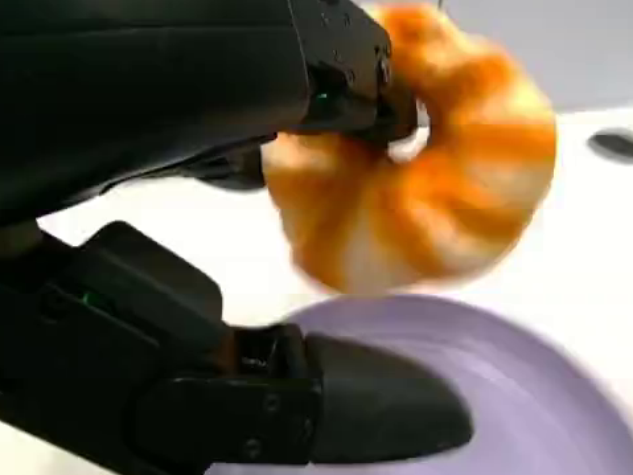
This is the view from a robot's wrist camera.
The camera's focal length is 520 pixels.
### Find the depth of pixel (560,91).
about 48.2 cm

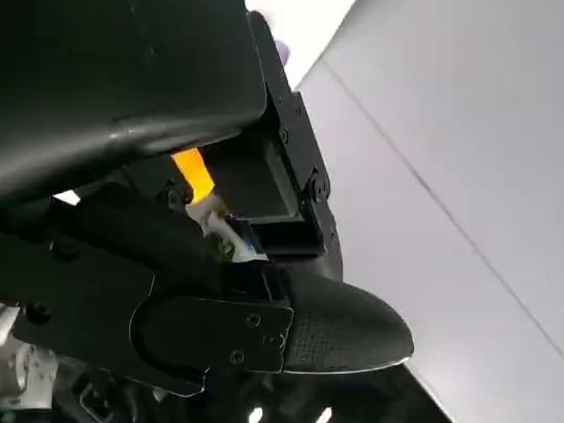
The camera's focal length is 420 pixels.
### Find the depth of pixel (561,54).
about 41.5 cm

